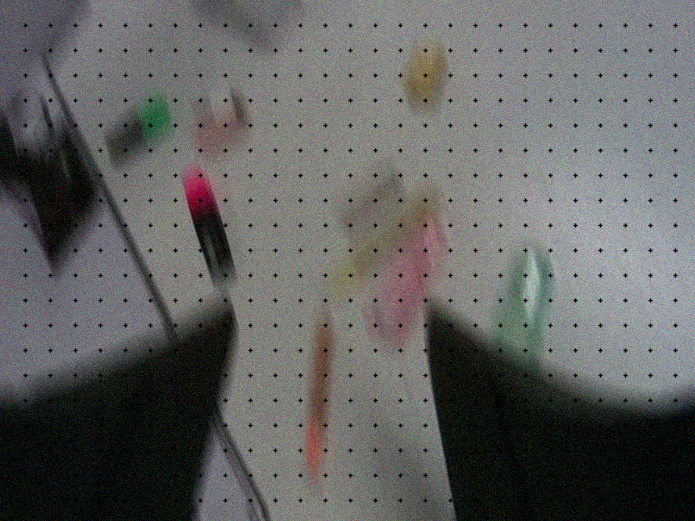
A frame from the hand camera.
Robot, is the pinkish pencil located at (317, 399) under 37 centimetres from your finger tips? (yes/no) yes
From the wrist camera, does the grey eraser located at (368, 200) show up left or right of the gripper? right
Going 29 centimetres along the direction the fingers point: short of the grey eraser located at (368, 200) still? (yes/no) no
